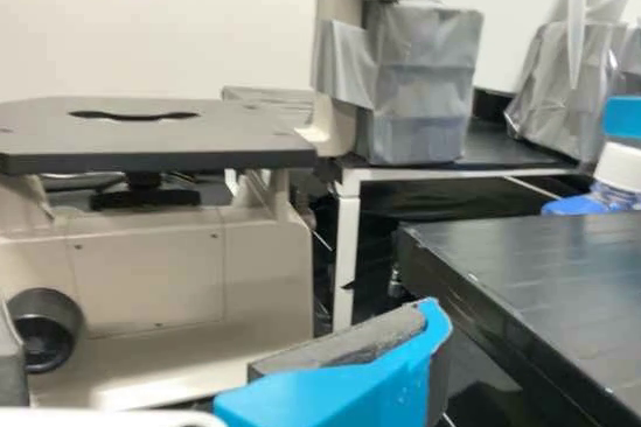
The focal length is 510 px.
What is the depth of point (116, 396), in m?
0.329
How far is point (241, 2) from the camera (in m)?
0.891
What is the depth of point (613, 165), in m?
0.381
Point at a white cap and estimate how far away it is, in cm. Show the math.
Location: (628, 168)
Endpoints: (623, 189), (634, 148)
Size in the image = sqrt((634 - 623)^2 + (189 - 148)^2) = 42 px
True size ≈ 3.1 cm
Depth = focal length * true size / size in the image = 510 * 3.1 / 42 = 37.6 cm
